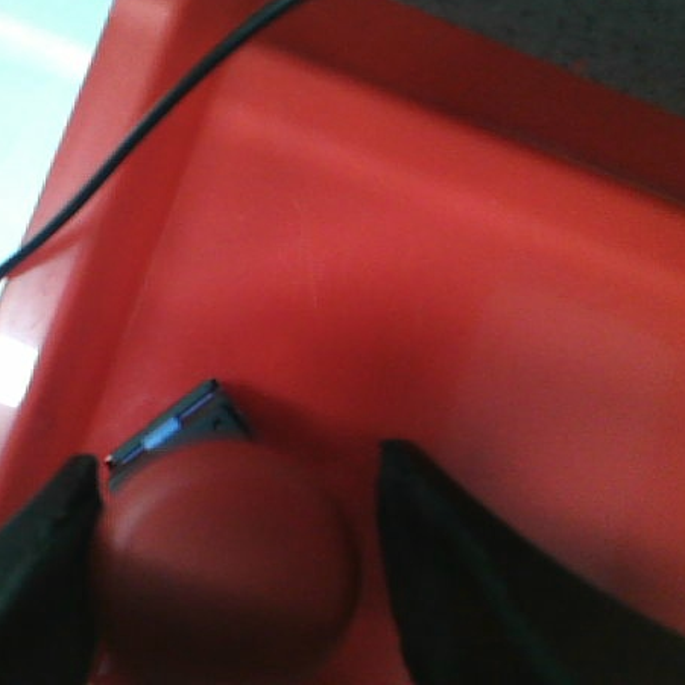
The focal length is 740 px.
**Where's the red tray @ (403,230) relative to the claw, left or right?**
Should be right.

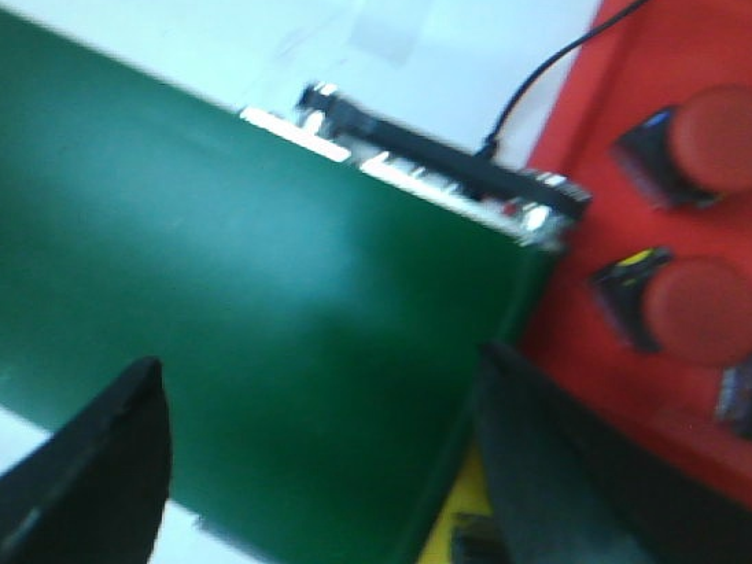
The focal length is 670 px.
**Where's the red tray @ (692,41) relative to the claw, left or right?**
Should be right.

